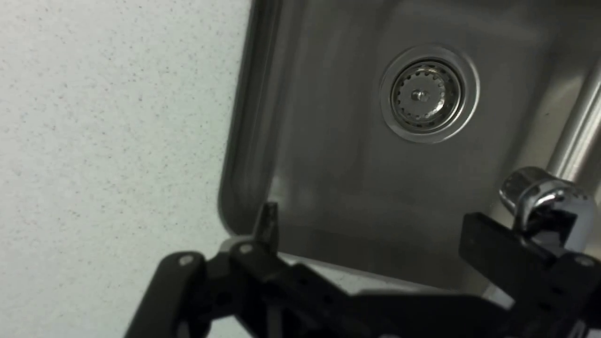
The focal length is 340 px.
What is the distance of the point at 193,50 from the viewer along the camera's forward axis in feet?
0.843

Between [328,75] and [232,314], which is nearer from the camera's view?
[232,314]

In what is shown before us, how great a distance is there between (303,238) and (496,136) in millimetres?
256

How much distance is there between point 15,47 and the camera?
0.858ft

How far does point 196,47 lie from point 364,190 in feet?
0.847

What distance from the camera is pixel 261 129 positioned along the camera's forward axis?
0.405 metres

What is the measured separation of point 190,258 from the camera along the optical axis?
10.8cm

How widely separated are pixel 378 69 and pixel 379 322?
0.357m

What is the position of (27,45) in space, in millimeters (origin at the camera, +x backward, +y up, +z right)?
(-261, 94, -207)

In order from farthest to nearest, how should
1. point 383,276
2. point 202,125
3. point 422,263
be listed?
1. point 422,263
2. point 383,276
3. point 202,125

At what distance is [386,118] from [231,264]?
0.332m

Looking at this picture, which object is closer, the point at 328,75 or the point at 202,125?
the point at 202,125

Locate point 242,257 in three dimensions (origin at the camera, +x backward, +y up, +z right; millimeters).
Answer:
(-111, -28, -19)

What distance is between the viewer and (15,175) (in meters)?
0.291

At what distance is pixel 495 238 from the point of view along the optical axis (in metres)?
0.132

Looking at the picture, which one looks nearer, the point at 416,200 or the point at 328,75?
the point at 328,75

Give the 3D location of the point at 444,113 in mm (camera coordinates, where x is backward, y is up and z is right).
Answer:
(-405, 66, 168)

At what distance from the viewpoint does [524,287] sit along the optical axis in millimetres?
93

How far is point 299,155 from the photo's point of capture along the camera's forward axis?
0.421 m

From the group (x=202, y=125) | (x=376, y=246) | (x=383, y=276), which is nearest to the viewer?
(x=202, y=125)

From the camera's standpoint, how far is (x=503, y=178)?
16.33 inches

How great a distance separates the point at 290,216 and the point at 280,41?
206 millimetres

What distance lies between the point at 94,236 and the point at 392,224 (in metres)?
0.320
